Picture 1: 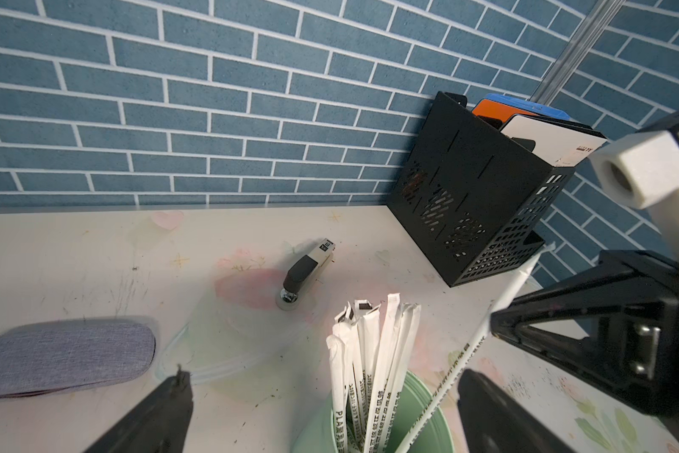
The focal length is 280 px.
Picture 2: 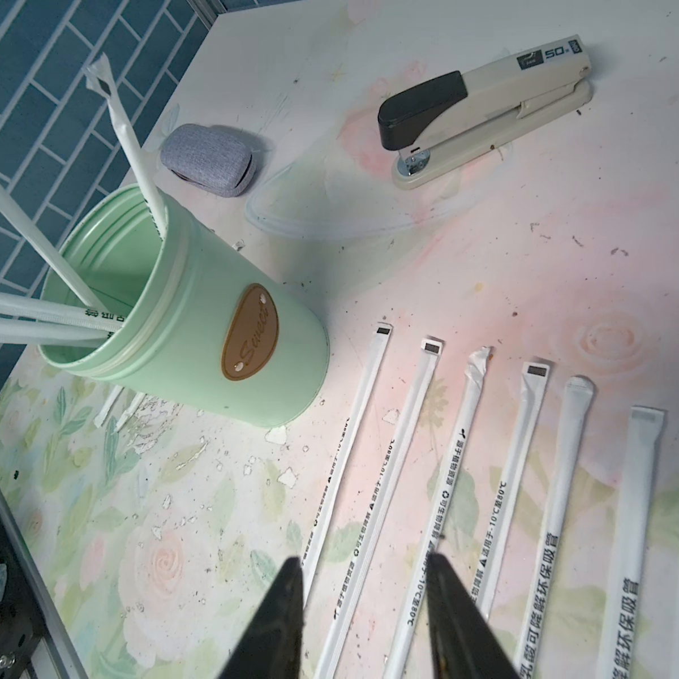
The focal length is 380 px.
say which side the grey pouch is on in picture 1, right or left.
Left.
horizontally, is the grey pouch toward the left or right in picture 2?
Left.
